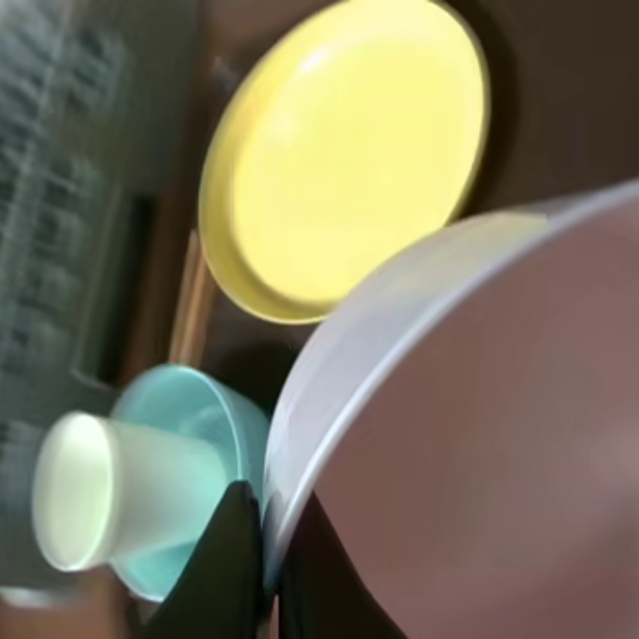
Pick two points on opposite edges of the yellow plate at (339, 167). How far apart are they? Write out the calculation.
Actual size ≈ 18.5 cm
Edge pixels: (206, 252), (477, 43)
Size in the image = sqrt((477 - 206)^2 + (252 - 43)^2) = 342 px
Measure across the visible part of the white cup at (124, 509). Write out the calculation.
Actual size ≈ 6.4 cm
Edge pixels: (114, 560), (142, 426)
Size in the image = sqrt((142 - 114)^2 + (560 - 426)^2) = 137 px
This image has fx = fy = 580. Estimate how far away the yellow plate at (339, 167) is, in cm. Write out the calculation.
Depth = focal length * actual size / size in the image = 580 * 18.5 / 342 = 31.4 cm
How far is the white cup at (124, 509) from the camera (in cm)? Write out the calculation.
Depth = focal length * actual size / size in the image = 580 * 6.4 / 137 = 27.1 cm
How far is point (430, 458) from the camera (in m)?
0.132
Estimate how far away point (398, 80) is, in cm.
30.3
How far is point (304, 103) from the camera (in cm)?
35.0
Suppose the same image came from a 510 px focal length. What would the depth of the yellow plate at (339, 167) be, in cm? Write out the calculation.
Depth = focal length * actual size / size in the image = 510 * 18.5 / 342 = 27.6 cm
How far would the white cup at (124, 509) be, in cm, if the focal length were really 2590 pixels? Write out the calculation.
Depth = focal length * actual size / size in the image = 2590 * 6.4 / 137 = 121.0 cm
